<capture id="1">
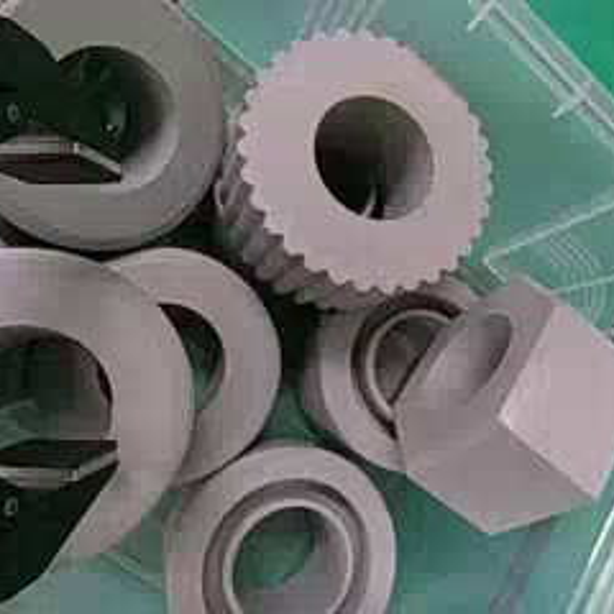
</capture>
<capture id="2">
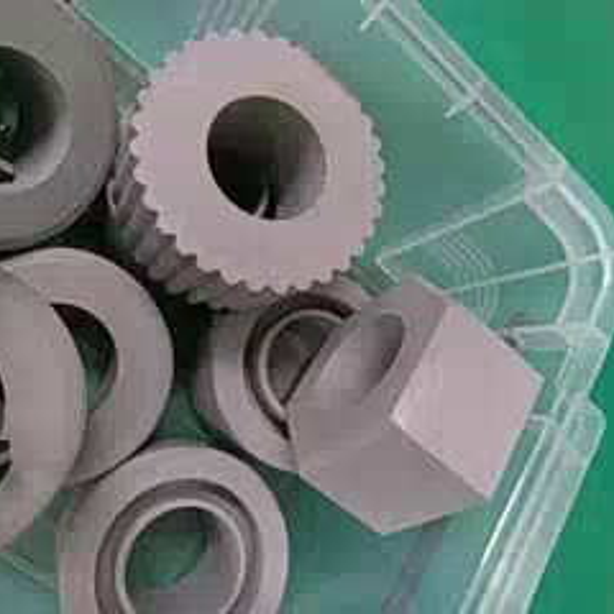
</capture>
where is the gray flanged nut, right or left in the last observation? right
